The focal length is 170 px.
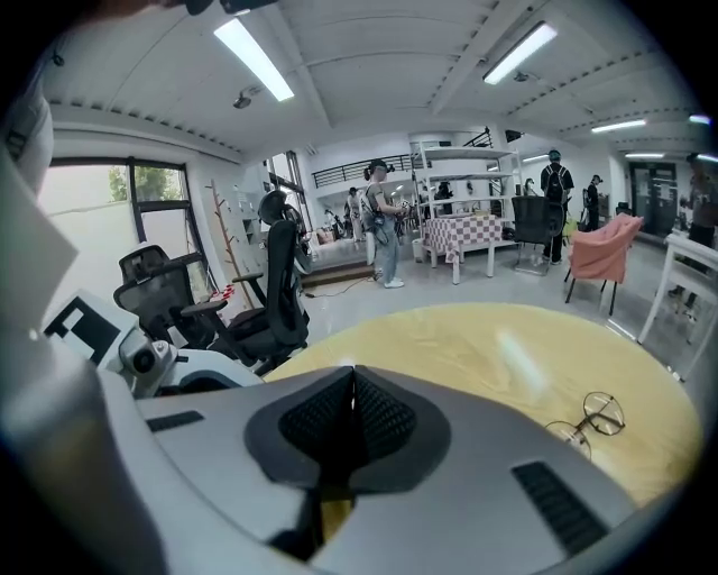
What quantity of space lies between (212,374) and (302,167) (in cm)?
696.5

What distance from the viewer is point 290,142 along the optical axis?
254.6 centimetres

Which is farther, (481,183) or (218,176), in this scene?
(481,183)

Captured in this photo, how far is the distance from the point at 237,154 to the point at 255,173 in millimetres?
790

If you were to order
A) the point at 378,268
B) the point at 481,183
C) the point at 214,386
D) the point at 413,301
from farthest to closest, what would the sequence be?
the point at 481,183
the point at 378,268
the point at 413,301
the point at 214,386

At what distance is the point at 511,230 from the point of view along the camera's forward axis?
8.458 ft

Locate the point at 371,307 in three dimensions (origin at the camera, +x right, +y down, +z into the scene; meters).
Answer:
(0.178, 0.262, 1.930)

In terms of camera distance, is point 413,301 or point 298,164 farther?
point 298,164

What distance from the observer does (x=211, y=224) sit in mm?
2054

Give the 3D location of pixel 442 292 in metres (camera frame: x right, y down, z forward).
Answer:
(0.979, 0.093, 1.809)

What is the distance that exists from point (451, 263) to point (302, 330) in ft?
8.39

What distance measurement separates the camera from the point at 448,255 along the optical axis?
1756 mm

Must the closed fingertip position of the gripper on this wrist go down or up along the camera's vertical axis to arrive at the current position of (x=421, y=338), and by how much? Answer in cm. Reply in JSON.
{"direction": "down", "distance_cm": 2.6}

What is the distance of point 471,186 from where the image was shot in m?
4.60

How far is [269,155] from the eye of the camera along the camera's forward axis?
267.7 centimetres

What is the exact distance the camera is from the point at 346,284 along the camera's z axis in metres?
2.78

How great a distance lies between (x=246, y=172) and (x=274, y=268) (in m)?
3.78

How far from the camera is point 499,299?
1.40 metres

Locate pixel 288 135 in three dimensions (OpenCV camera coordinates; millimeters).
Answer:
(-1266, -2799, 2457)

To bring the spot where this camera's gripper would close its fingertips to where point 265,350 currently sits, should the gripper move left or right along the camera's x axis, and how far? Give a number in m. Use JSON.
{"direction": "left", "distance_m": 0.491}

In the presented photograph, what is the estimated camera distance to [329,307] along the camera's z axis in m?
2.19

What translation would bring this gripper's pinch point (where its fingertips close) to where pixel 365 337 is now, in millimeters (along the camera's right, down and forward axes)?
(21, 32, 158)

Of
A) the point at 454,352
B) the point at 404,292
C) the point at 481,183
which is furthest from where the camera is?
the point at 481,183

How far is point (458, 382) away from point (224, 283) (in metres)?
3.13

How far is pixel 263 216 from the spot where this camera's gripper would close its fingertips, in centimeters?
79.9

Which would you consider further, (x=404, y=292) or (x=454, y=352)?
(x=404, y=292)

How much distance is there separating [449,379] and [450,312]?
0.13 m
